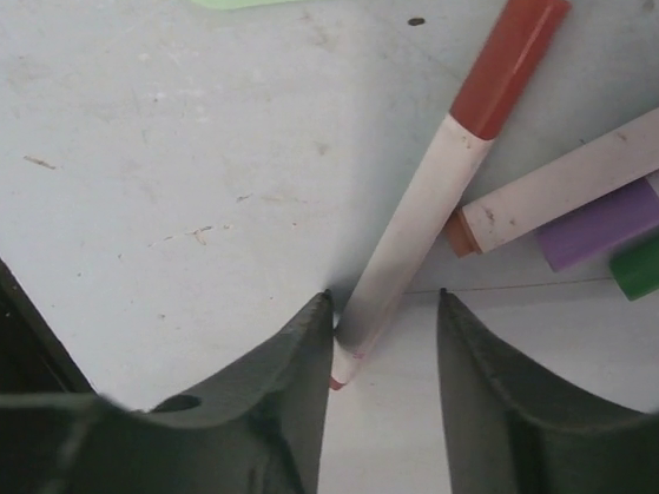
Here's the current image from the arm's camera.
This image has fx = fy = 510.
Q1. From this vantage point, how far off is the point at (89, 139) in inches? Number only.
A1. 5

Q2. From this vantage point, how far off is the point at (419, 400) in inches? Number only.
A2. 7

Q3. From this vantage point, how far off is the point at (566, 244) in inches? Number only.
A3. 5

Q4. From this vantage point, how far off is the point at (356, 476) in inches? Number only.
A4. 8

